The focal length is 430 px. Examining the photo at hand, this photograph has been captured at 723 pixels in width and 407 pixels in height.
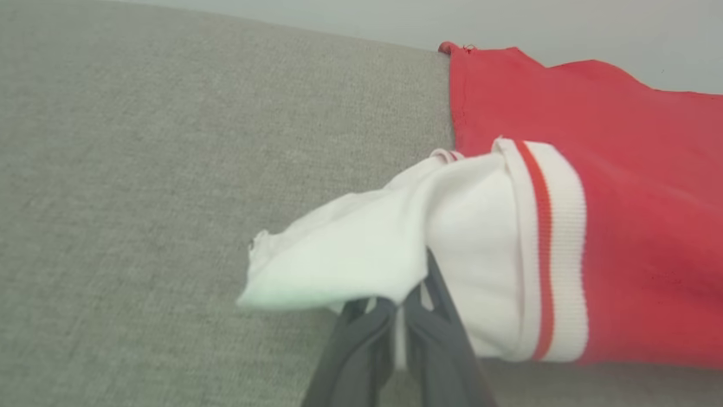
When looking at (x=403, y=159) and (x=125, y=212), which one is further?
(x=403, y=159)

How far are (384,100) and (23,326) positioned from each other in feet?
0.68

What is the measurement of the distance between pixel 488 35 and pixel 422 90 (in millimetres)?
281

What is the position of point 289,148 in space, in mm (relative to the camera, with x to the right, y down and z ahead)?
(-36, -28, 223)

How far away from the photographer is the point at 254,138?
0.23 m

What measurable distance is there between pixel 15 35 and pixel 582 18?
0.54 m

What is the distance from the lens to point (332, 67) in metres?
0.30

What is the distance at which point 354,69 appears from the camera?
1.000 feet

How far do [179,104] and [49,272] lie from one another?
0.381 feet

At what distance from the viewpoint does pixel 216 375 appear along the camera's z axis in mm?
138

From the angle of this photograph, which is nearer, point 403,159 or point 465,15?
point 403,159

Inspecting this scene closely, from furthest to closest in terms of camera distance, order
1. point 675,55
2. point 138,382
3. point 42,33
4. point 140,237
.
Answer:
point 675,55
point 42,33
point 140,237
point 138,382

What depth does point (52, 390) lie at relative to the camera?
0.13 metres

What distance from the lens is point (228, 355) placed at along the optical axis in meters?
0.14

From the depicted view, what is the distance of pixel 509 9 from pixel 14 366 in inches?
20.84

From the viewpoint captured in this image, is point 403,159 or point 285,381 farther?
point 403,159

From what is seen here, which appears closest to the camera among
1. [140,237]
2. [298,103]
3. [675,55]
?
[140,237]

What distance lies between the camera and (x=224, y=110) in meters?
0.24

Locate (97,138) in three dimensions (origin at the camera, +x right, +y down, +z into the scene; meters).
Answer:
(-0.126, -0.031, 0.219)

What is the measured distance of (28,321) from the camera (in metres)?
0.15

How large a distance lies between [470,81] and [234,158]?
0.18m

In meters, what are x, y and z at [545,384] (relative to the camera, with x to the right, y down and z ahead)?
(0.065, 0.064, 0.139)

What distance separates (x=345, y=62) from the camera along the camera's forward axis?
0.31m
